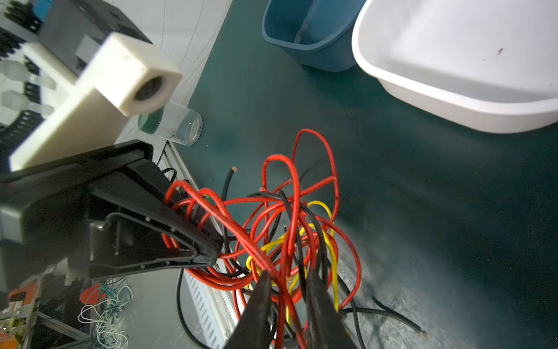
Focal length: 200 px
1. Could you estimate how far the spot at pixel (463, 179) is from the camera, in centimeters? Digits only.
15.9
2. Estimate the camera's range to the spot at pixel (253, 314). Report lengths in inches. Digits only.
2.6
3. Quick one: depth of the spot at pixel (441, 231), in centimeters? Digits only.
16.1
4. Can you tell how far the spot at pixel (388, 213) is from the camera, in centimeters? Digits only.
18.9
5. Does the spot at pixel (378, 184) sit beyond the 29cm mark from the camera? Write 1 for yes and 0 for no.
0
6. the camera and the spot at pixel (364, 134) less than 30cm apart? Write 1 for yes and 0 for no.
1
